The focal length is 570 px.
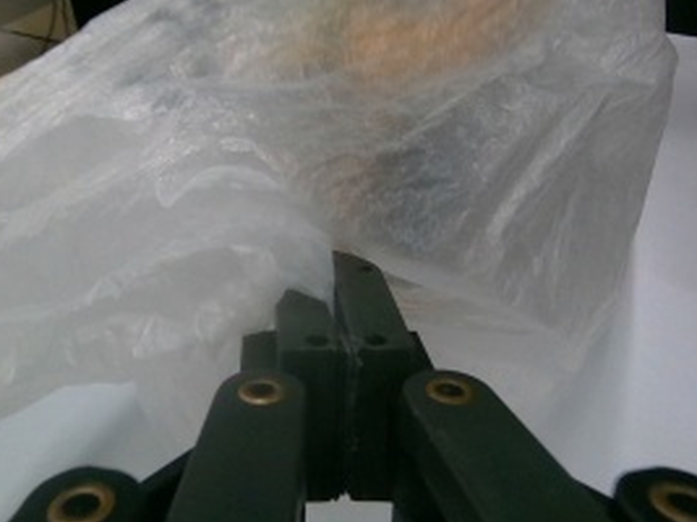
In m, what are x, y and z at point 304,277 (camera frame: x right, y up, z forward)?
(-0.009, -0.003, 0.107)

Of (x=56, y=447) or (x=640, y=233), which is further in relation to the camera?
(x=640, y=233)

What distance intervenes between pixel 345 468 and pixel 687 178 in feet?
1.200

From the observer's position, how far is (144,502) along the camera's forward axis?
0.189ft

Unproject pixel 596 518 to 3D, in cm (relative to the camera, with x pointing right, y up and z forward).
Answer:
(2.2, -2.3, 5.4)

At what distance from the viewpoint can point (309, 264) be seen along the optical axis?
0.109 m

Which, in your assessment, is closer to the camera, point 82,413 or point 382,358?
point 382,358

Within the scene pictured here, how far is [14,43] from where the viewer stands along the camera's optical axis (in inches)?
66.63

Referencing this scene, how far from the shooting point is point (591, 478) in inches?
8.79

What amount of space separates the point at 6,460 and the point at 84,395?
0.124 ft

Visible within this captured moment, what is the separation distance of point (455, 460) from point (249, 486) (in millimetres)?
22

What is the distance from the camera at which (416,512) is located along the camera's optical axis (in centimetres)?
7.3

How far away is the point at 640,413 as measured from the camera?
0.811 feet

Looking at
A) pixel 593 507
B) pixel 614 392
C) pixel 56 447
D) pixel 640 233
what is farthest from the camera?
pixel 640 233

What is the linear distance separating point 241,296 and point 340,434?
0.041m

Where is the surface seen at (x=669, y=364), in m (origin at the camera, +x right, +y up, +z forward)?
(0.138, -0.045, 0.267)

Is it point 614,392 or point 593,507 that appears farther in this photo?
point 614,392

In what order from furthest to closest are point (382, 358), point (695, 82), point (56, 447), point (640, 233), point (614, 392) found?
1. point (695, 82)
2. point (640, 233)
3. point (614, 392)
4. point (56, 447)
5. point (382, 358)

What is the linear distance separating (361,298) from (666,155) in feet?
1.205

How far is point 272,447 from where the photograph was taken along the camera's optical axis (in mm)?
62

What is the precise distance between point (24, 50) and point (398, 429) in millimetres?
2109

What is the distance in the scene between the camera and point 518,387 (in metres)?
0.243

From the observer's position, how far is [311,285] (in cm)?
10.5
